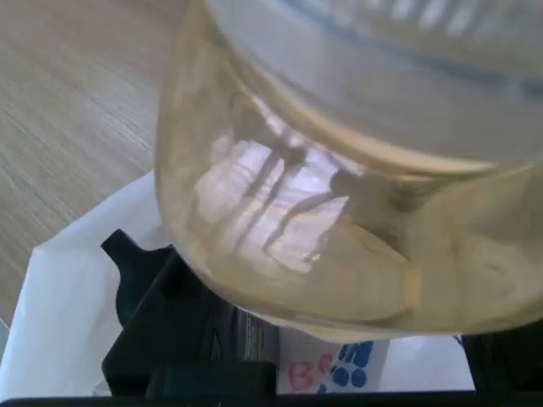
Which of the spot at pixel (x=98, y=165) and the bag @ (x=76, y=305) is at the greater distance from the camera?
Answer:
The spot at pixel (x=98, y=165).
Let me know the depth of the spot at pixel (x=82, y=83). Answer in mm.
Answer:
370 millimetres.
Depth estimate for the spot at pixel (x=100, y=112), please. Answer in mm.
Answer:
347 millimetres.
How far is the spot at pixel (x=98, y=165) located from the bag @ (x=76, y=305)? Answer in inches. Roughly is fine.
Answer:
6 inches.
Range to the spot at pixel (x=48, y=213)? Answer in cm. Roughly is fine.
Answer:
31 centimetres.
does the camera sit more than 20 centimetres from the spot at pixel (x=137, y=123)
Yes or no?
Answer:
Yes.
